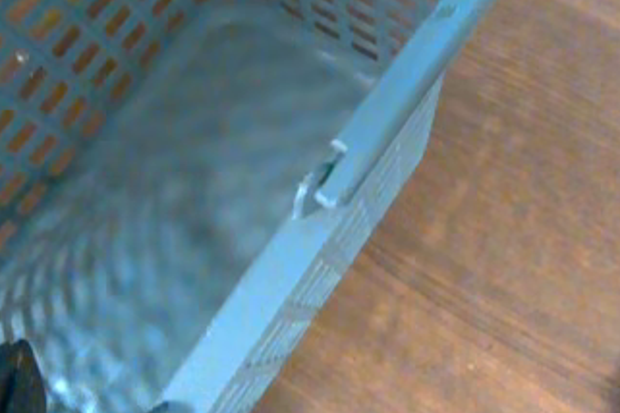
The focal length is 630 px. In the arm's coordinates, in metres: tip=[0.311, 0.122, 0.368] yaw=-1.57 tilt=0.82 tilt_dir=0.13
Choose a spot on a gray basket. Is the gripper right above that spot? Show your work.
Gray basket: at (103, 31)
Going straight down, the gripper lands at: (427, 381)
Error right in the picture ≈ -0.227 m
Error up in the picture ≈ 0.240 m
Picture right, in the arm's axes = (cos(yaw), sin(yaw)) = (cos(-1.57), sin(-1.57)) = (0.001, -1.000)
Picture up, in the arm's axes = (-sin(yaw), cos(yaw)) = (1.000, 0.001)
Move = error right · picture right + error up · picture up = -0.227 · (0.001, -1.000) + 0.240 · (1.000, 0.001) = (0.240, 0.227) m
Target = tip + move = (0.311, 0.122) + (0.240, 0.227) = (0.551, 0.349) m
Distance to move = √(0.240² + 0.227²) = 0.330 m
Lined up (within 0.02 m)? 0.330 ≥ 0.02, so no
